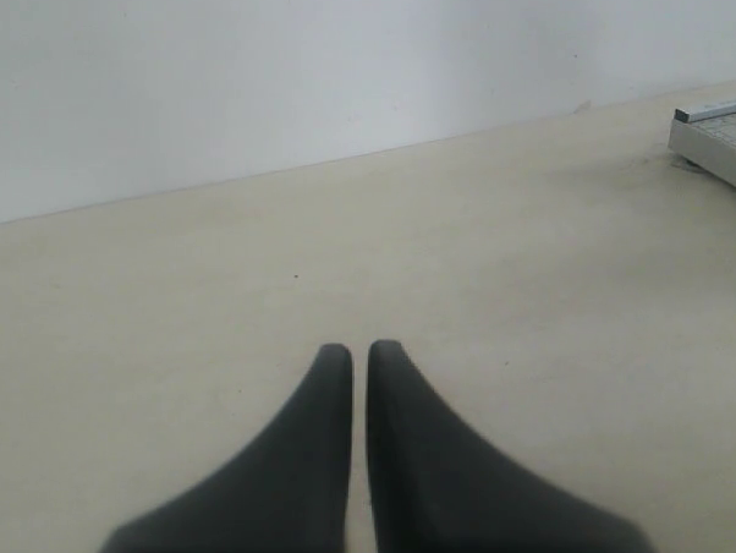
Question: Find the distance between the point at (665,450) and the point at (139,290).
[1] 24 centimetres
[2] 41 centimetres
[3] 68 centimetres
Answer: 2

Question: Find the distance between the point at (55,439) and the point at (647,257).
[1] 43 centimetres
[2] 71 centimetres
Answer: 1

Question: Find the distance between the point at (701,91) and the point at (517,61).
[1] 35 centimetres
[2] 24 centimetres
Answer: 2

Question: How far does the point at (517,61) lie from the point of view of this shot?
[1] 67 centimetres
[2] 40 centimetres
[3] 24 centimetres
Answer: 1

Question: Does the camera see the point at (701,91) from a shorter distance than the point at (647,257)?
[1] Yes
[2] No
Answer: 2

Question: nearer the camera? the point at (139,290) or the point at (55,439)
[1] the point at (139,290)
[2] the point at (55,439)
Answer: 2

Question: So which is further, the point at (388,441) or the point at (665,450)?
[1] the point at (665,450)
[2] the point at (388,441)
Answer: 1

